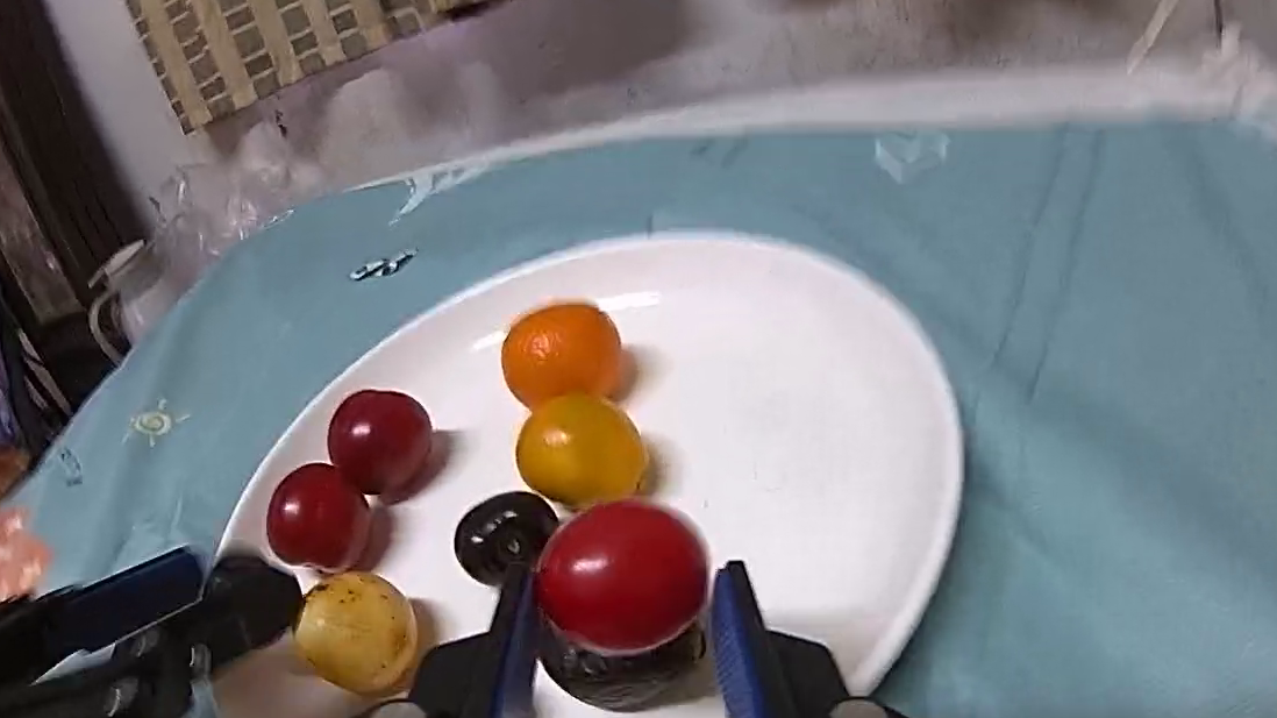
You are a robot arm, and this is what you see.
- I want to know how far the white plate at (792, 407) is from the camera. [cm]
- 24.1cm.
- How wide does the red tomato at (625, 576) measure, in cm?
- 3.0cm.
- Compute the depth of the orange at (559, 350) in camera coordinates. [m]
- 0.256m.
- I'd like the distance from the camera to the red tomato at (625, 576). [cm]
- 11.9cm.
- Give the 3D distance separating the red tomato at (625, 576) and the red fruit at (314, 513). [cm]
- 15.5cm.
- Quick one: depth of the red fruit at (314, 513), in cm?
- 22.9cm.
